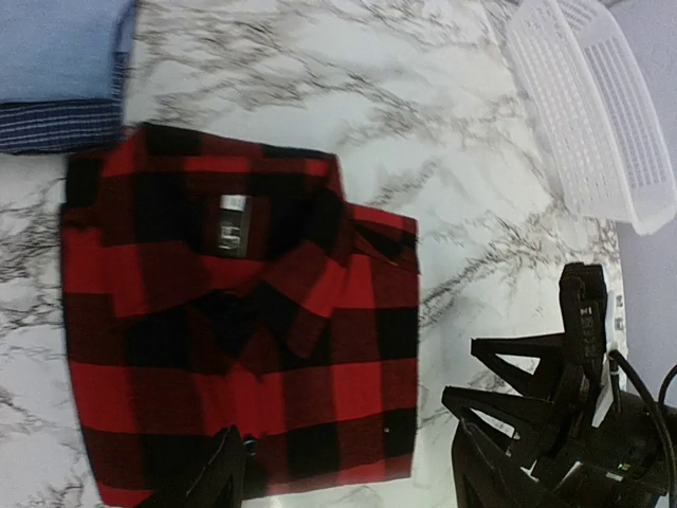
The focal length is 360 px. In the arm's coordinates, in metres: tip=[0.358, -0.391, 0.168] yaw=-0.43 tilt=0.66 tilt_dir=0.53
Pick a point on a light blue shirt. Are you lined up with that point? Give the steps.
Light blue shirt: pixel (74, 37)
Where the gripper would land if lowered vertically: (269, 371)
Offset right in the image ≈ -0.127 m
Offset up in the image ≈ 0.179 m
Image right, in the arm's axes = (cos(yaw), sin(yaw)) = (cos(-0.43), sin(-0.43)) = (0.909, -0.417)
Image up, in the arm's axes = (-sin(yaw), cos(yaw)) = (0.417, 0.909)
Move = offset right · image right + offset up · image up = -0.127 · (0.909, -0.417) + 0.179 · (0.417, 0.909) = (-0.041, 0.216) m
New position = tip + move = (0.358, -0.391) + (-0.041, 0.216) = (0.317, -0.175) m
Distance to move = √((-0.041)² + 0.216²) = 0.220 m
Lined up (within 0.02 m)? 0.220 ≥ 0.02, so no
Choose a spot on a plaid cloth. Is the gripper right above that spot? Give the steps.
Plaid cloth: pixel (288, 343)
Where the gripper would land if lowered vertically: (269, 371)
Offset right in the image ≈ 0.011 m
Offset up in the image ≈ 0.016 m
Image right, in the arm's axes = (cos(yaw), sin(yaw)) = (cos(-0.43), sin(-0.43)) = (0.909, -0.417)
Image up, in the arm's axes = (-sin(yaw), cos(yaw)) = (0.417, 0.909)
Move = offset right · image right + offset up · image up = 0.011 · (0.909, -0.417) + 0.016 · (0.417, 0.909) = (0.017, 0.010) m
New position = tip + move = (0.358, -0.391) + (0.017, 0.010) = (0.375, -0.381) m
Distance to move = √(0.017² + 0.010²) = 0.01972 m
Lined up (within 0.02 m)? 0.01972 < 0.02, so yes
